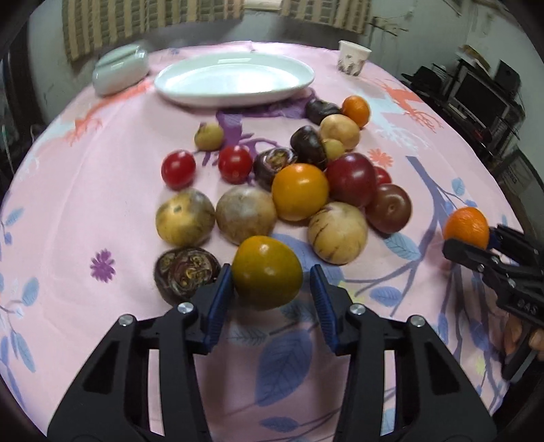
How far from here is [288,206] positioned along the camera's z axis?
13.3 cm

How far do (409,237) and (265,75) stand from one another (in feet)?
1.096

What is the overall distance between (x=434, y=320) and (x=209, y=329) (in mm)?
167

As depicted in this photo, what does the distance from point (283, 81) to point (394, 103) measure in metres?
0.225

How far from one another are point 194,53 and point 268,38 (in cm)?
63.4

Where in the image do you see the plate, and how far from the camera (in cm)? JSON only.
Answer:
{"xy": [235, 80], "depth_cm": 29.0}

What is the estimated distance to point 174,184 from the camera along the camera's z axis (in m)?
0.155

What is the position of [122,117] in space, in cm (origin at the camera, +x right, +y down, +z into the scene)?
(-21.8, -14.3, 22.1)

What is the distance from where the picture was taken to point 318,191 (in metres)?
0.130

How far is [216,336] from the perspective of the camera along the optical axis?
0.075 meters

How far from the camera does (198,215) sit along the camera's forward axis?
12.1 centimetres

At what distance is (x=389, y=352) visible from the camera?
102 mm

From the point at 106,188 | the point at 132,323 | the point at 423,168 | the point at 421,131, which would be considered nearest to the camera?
the point at 132,323

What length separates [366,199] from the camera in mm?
134

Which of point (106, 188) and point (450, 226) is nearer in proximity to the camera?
point (450, 226)

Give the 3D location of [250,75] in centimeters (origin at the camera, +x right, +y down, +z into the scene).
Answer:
(-3.8, -24.3, 30.5)

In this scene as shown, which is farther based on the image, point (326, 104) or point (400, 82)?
point (400, 82)

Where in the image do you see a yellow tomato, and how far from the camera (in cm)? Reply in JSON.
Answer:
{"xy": [267, 268], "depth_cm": 9.9}

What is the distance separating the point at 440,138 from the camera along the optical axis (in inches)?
10.67
